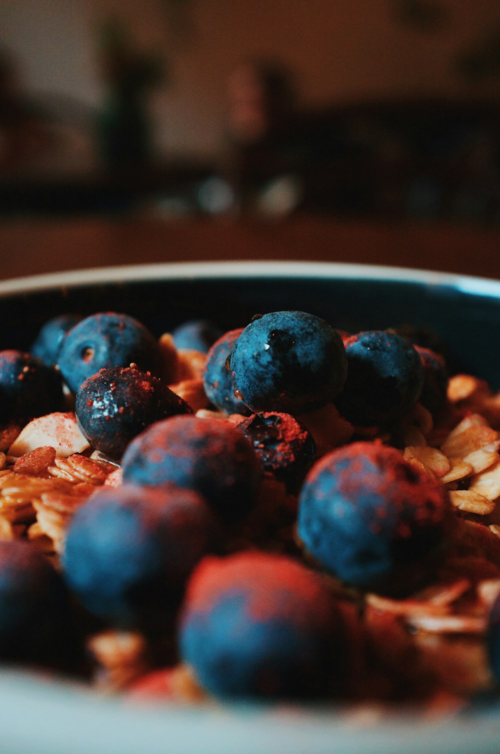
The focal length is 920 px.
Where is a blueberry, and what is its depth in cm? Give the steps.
Pixel: (262, 629)
Edge pixels: (185, 597), (345, 664)
Span in the image = sqrt((345 - 185)**2 + (664 - 597)**2) = 173 px
Actual span ~ 1.5 cm
Distance from the camera = focal length * actual span / span in the image = 920 * 1.5 / 173 = 8.0 cm
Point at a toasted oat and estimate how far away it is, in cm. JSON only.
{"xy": [406, 606], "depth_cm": 9.2}
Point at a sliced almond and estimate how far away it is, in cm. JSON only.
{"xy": [51, 436], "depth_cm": 12.6}
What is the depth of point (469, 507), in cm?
11.5
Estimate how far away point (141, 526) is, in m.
0.083
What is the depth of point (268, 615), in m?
0.078
